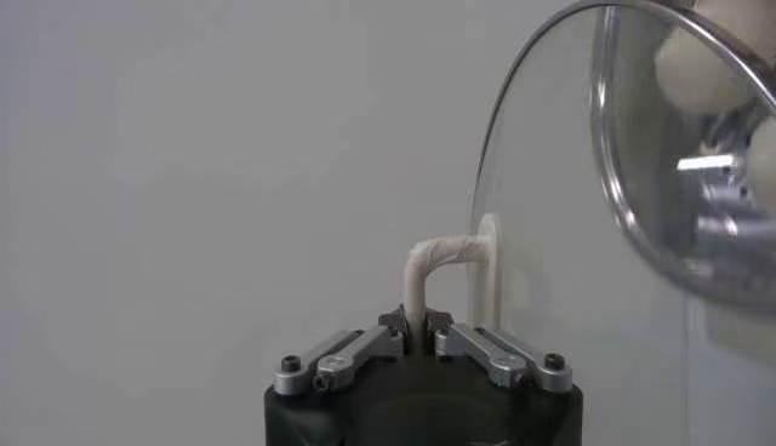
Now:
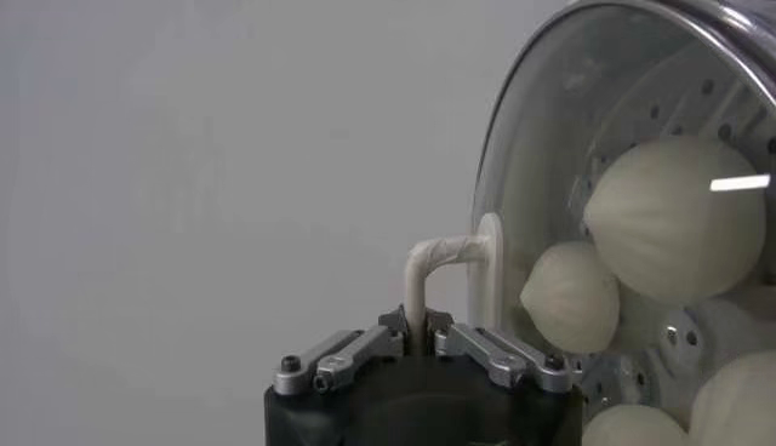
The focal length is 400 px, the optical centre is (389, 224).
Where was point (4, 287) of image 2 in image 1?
[125, 160]
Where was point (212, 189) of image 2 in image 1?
[308, 64]
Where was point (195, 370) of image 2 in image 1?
[294, 240]
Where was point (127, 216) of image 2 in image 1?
[231, 91]
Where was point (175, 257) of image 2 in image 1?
[274, 131]
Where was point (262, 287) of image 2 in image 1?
[356, 160]
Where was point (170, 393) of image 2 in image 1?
[271, 261]
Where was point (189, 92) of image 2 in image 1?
out of view
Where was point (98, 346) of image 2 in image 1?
[206, 215]
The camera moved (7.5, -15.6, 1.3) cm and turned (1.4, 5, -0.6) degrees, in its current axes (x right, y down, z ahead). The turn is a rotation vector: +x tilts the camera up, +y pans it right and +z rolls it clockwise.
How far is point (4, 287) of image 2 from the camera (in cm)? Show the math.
Match in image 1: (125, 160)
Lens distortion: small
Without the rotation = (125, 160) rotated by (-1.4, -5, 0.6) degrees = (74, 163)
Disparity in y = 163 - 287 = -124 px
Pixels from centre = 163 - 224 = -61 px
Depth = (focal length * move down - pixels from centre * move ahead) / disparity = (400 * (-15.6) - (-61) * 1.3) / (-124) = (-6240 - (-79.3)) / (-124) = -6160.7 / (-124) = 49.7 cm
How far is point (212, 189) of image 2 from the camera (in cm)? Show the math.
Match in image 1: (308, 64)
Lens distortion: small
Without the rotation = (308, 64) rotated by (-1.4, -5, 0.6) degrees = (274, 71)
Disparity in y = 71 - 189 = -118 px
Pixels from centre = 71 - 224 = -153 px
Depth = (focal length * move down - pixels from centre * move ahead) / disparity = (400 * (-15.6) - (-153) * 1.3) / (-118) = (-6240 - (-198.9)) / (-118) = -6041.1 / (-118) = 51.2 cm
